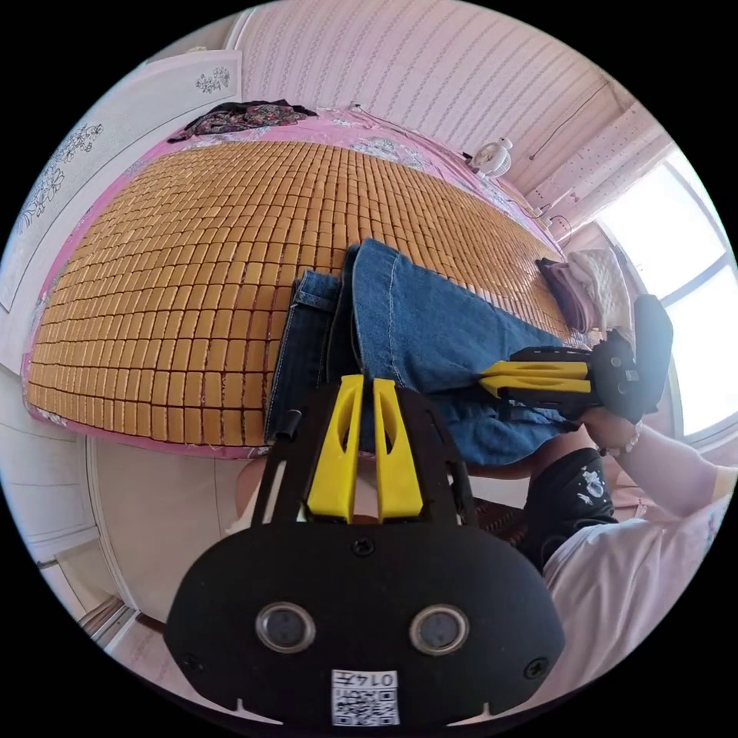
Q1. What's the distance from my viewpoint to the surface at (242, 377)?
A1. 7.9 inches.

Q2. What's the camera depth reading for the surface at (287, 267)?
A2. 9.9 inches.

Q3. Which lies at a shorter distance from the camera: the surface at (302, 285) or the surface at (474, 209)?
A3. The surface at (302, 285).

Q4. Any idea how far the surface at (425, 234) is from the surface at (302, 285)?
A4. 12.5 inches.

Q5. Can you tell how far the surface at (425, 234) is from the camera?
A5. 14.8 inches.

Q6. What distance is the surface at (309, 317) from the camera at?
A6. 8.0 inches.

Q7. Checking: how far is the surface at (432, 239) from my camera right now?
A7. 14.9 inches.

